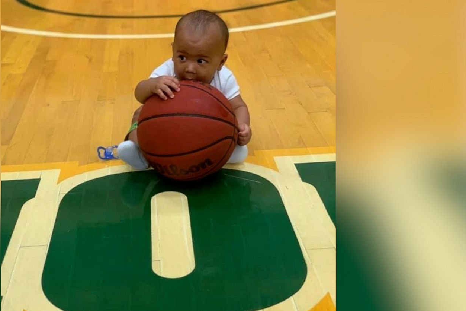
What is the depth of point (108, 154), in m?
2.023
